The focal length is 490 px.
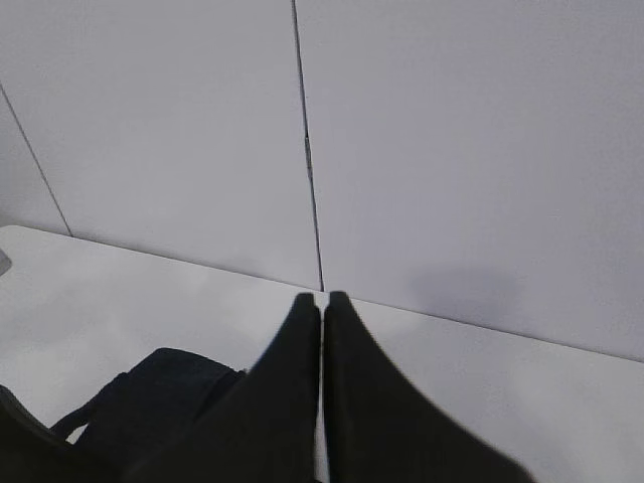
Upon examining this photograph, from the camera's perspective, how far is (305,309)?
0.105 metres

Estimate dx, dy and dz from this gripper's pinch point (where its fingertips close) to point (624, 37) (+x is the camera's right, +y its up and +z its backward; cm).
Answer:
(19.3, 14.4, -19.6)

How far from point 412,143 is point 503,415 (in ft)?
0.837

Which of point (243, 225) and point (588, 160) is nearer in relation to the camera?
point (588, 160)

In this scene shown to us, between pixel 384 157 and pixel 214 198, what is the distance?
0.215m

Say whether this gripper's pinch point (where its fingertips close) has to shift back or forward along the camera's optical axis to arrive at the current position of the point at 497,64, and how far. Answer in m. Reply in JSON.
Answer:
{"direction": "forward", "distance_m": 0.236}

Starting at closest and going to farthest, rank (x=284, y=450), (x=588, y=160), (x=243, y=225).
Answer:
(x=284, y=450)
(x=588, y=160)
(x=243, y=225)

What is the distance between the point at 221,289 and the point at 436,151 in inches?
13.00

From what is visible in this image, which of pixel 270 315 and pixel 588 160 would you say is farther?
pixel 270 315

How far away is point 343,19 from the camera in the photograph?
0.377 m

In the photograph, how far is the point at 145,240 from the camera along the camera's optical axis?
66.4 cm

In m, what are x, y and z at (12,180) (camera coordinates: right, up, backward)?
(-0.428, 0.059, -0.684)

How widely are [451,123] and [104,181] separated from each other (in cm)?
43.2

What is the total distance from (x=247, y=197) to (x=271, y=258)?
90 millimetres

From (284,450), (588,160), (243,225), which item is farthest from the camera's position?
(243,225)

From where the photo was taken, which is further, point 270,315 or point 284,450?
point 270,315

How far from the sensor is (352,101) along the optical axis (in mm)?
418

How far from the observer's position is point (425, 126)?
0.408 m

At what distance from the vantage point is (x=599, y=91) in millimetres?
343

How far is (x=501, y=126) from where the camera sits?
0.384 metres

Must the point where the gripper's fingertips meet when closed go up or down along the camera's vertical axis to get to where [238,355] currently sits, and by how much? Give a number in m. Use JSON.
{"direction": "down", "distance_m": 0.116}

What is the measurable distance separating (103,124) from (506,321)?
0.480 meters

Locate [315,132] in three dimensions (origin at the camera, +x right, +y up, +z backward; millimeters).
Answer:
(-8, 83, -452)

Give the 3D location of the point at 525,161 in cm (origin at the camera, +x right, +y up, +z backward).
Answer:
(16.0, 4.9, -39.5)

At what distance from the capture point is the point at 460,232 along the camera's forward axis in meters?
0.463

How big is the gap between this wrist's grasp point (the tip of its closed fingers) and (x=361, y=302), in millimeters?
460

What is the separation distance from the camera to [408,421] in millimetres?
68
